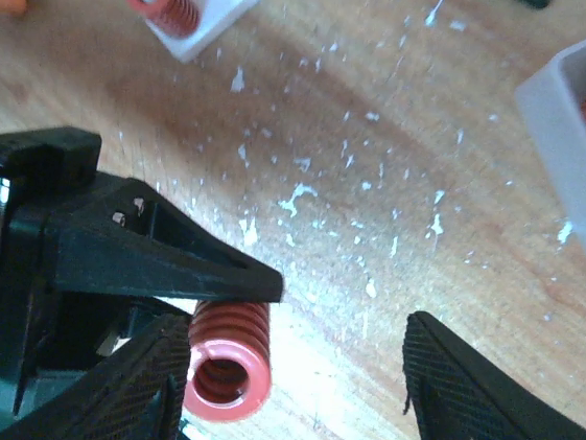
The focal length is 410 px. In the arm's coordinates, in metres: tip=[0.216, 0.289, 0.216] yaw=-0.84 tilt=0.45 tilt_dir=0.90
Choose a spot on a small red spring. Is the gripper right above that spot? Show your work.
Small red spring: pixel (172, 10)
Spot straight below the gripper: (323, 229)
Gap right in the image ≈ -0.088 m
Gap up in the image ≈ 0.139 m
Image right, in the arm's axes = (cos(yaw), sin(yaw)) = (cos(-0.84), sin(-0.84)) = (0.667, -0.745)
Image up, in the arm's axes = (-sin(yaw), cos(yaw)) = (0.745, 0.667)
Move = gap right × image right + gap up × image up = -0.088 × (0.667, -0.745) + 0.139 × (0.745, 0.667) = (0.045, 0.158) m
Target = tip + move = (0.216, 0.289) + (0.045, 0.158) = (0.261, 0.447) m
Length of the move = √(0.045² + 0.158²) = 0.164 m
Lined up (within 0.02 m)? 0.164 ≥ 0.02, so no
